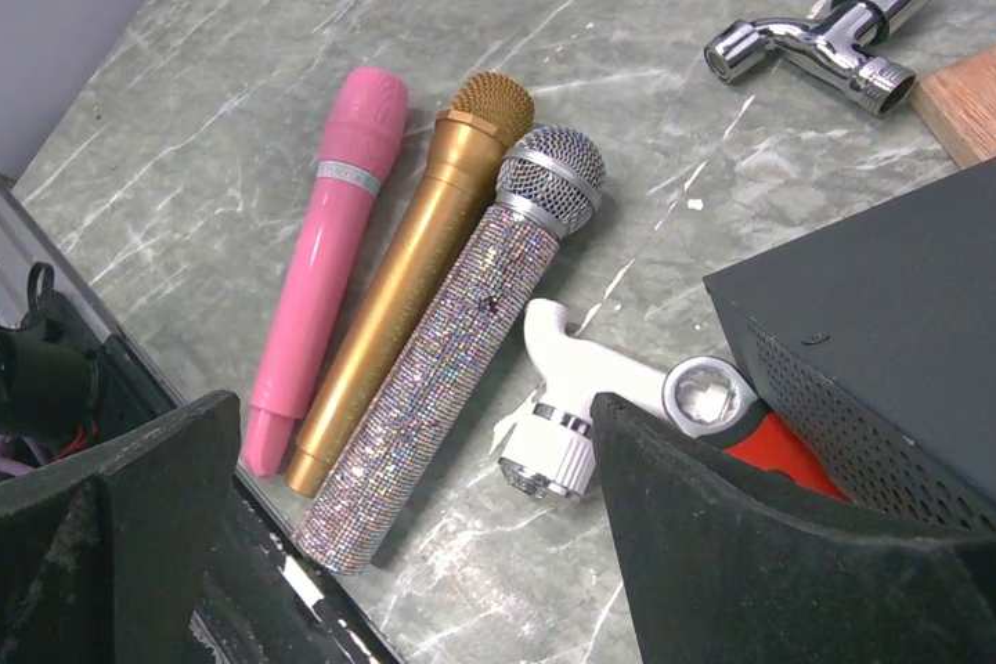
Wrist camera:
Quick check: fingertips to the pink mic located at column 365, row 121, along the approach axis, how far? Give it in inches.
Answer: 8.6 in ahead.
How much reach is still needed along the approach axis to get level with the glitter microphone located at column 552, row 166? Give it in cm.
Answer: Around 14.5 cm forward.
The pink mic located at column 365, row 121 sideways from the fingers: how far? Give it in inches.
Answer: Around 1.3 in to the left.
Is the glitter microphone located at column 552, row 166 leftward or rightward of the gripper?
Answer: Right, no doubt.
